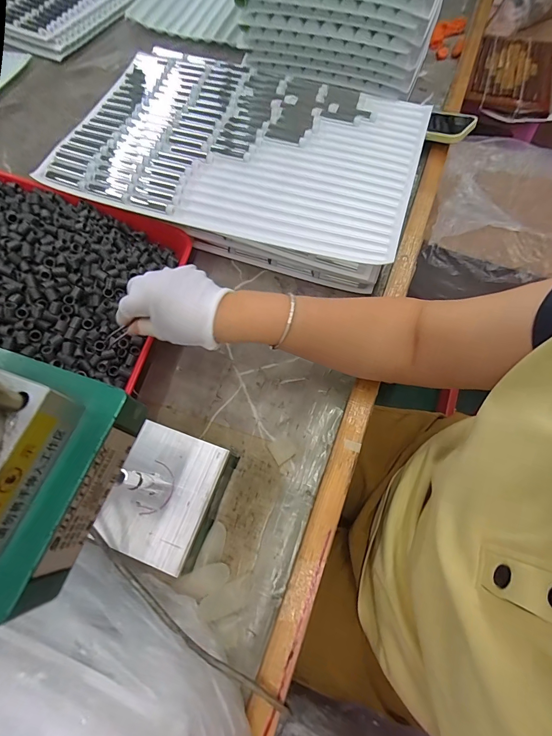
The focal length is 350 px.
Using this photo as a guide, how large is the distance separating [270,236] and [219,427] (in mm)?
244

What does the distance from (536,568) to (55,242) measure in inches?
21.50

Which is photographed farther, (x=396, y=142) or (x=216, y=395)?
(x=396, y=142)

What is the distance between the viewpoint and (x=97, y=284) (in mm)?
440

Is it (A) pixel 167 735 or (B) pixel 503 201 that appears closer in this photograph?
(A) pixel 167 735

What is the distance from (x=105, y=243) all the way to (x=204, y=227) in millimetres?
132

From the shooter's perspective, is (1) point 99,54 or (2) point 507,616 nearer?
(2) point 507,616

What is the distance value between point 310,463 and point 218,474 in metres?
0.107

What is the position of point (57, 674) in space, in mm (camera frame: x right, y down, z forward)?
(-162, 229, 267)

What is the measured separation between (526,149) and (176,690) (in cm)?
120.5

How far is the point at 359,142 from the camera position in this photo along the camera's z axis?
0.497m

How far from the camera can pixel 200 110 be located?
0.520m

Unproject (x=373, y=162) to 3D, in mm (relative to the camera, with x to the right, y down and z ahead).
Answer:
(138, -292, 484)

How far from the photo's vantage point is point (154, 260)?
0.476 m

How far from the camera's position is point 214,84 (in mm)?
545

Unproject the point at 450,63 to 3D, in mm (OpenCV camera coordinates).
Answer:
(367, -640, 708)

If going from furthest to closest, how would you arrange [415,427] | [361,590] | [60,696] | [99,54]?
[99,54] > [415,427] > [361,590] > [60,696]

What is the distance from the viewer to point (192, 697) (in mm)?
273

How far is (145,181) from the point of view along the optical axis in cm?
47.1

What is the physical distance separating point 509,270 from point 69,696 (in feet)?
3.114

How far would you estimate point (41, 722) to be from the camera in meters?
0.258

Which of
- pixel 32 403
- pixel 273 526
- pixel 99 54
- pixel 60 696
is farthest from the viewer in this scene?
pixel 99 54

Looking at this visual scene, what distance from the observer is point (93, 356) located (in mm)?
419
